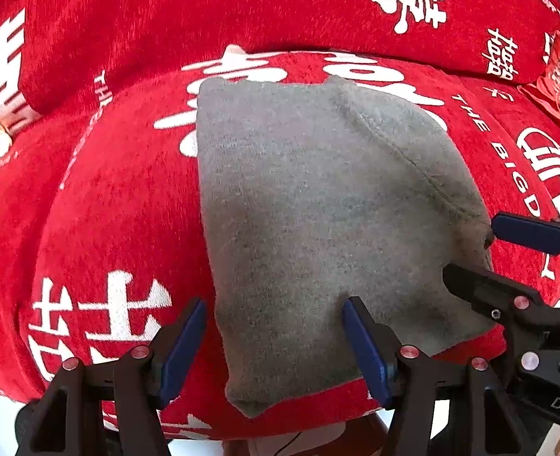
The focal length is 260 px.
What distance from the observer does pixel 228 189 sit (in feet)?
0.47

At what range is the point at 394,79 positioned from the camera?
12.66 inches

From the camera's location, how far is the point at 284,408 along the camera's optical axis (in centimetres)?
15.4

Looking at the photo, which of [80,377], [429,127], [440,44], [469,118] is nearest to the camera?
[80,377]

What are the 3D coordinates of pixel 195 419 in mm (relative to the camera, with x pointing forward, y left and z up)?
(149, 65, -148)

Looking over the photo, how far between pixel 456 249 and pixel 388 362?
0.10 metres

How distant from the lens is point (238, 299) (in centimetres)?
11.3

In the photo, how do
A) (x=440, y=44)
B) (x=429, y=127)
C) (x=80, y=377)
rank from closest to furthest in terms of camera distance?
(x=80, y=377) < (x=429, y=127) < (x=440, y=44)

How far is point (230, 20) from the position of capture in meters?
0.30

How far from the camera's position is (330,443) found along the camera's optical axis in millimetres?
305

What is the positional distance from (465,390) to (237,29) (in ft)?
1.56

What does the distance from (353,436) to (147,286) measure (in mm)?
425

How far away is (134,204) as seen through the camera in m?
0.21

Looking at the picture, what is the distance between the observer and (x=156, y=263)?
0.18 metres

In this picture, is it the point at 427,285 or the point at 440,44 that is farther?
the point at 440,44

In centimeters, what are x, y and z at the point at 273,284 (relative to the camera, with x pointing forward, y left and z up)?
(11.6, 0.3, -2.6)

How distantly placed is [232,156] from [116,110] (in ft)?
1.02

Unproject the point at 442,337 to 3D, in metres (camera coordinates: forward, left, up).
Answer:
(0.114, -0.093, -0.061)

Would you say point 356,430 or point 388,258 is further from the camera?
point 356,430

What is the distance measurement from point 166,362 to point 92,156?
1.021 feet

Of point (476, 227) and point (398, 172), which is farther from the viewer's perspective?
point (398, 172)

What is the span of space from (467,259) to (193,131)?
26.7cm

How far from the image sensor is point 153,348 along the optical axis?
0.242 ft
